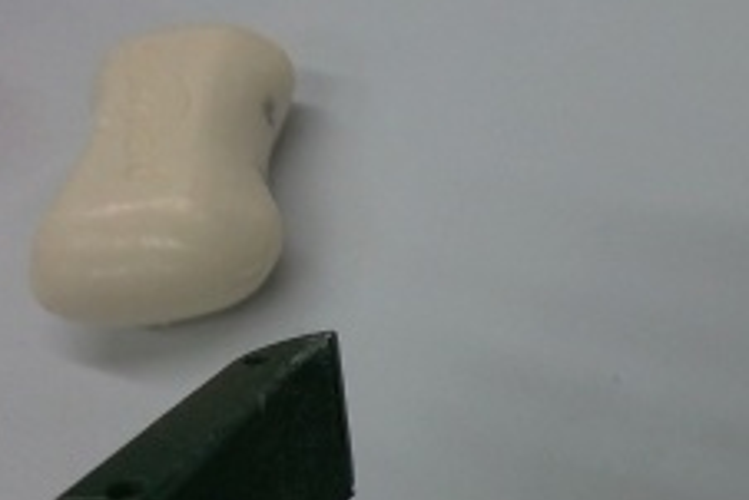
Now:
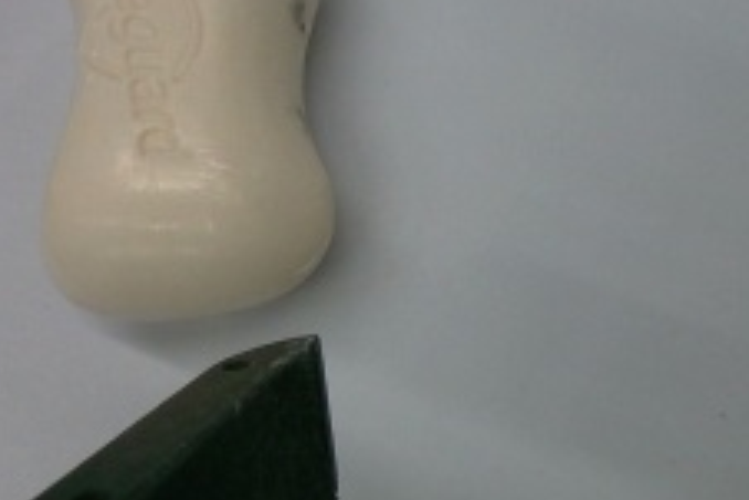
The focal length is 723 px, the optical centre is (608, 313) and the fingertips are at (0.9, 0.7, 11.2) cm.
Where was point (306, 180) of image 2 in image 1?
[260, 207]
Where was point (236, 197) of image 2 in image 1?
[200, 211]
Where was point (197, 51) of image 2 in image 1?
[182, 118]
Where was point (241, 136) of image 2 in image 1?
[210, 171]
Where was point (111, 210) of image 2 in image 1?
[95, 222]
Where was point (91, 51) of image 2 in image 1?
[99, 121]
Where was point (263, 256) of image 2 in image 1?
[218, 257]
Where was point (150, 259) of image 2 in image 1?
[122, 260]
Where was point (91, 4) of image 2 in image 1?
[106, 96]
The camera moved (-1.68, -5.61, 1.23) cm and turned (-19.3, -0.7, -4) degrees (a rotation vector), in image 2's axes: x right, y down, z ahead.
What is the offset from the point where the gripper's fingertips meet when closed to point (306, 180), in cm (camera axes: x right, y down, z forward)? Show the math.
Match in image 1: (260, 207)
Lens distortion: small
With the camera's turn undone = (260, 207) rotated by (19.3, 0.7, 4) degrees = (247, -92)
Shift in y = -92 − 180 = -272 px
Pixels from centre = -92 − 313 = -405 px
Depth = (focal length × move down − pixels from centre × move ahead) / shift = (723 × (-5.61) − (-405) × 1.23) / (-272) = (-4056.03 − (-498.15)) / (-272) = -3557.88 / (-272) = 13.1 cm
Right of the camera = (x − centre x) × depth / focal length = (306 − 608) × 13.1 / 723 = -5.5 cm
Down from the camera = (y − centre y) × depth / focal length = (180 − 313) × 13.1 / 723 = -2.4 cm
Offset = (right, down, depth) − fingertips = (-5.5, -2.4, 13.1) − (0.9, 0.7, 11.2) = (-6.4, -3.1, 1.9) cm
Between the fingers? no
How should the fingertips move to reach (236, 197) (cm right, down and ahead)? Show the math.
Match in image 1: (200, 211)
Lens distortion: small
With the camera's turn undone = (200, 211) rotated by (19.3, 0.7, 4) degrees = (181, -92)
Shift in y = -92 − 197 = -289 px
Pixels from centre = -92 − 313 = -405 px
Depth = (focal length × move down − pixels from centre × move ahead) / shift = (723 × (-5.61) − (-405) × 1.23) / (-289) = (-4056.03 − (-498.15)) / (-289) = -3557.88 / (-289) = 12.3 cm
Right of the camera = (x − centre x) × depth / focal length = (236 − 608) × 12.3 / 723 = -6.3 cm
Down from the camera = (y − centre y) × depth / focal length = (197 − 313) × 12.3 / 723 = -2.0 cm
Offset = (right, down, depth) − fingertips = (-6.3, -2.0, 12.3) − (0.9, 0.7, 11.2) = (-7.2, -2.7, 1.1) cm
Between the fingers? no
